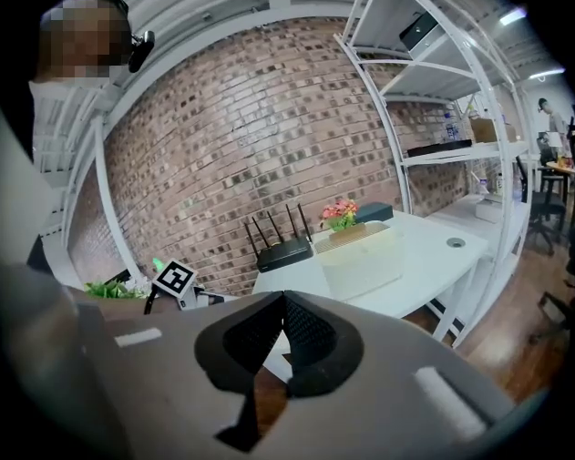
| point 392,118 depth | 23 inches |
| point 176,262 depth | 9 inches |
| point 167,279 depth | 7 inches |
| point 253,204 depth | 30 inches |
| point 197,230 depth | 32 inches |
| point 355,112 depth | 23 inches |
